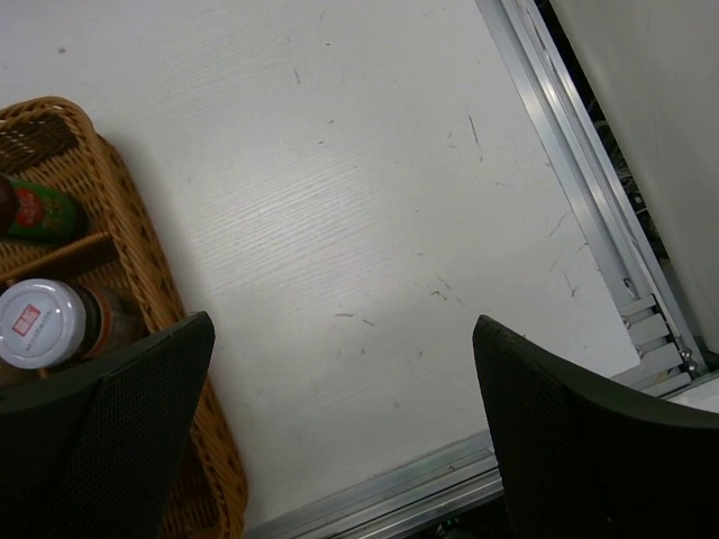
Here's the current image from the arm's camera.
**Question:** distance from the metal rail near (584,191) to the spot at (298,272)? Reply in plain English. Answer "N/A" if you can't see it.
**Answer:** The direct distance between the metal rail near (584,191) and the spot at (298,272) works out to 27.7 centimetres.

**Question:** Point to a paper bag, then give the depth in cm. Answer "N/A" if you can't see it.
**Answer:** N/A

